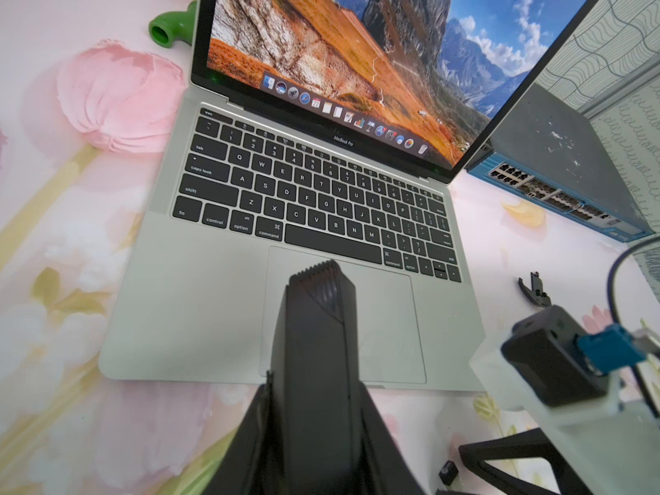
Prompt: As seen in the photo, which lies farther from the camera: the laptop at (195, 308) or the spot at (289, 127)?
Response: spot at (289, 127)

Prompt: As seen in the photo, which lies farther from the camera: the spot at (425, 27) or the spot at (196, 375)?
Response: spot at (425, 27)

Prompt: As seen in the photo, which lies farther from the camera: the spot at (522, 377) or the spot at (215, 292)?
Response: spot at (215, 292)

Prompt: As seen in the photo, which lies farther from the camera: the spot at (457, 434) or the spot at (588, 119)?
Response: spot at (588, 119)

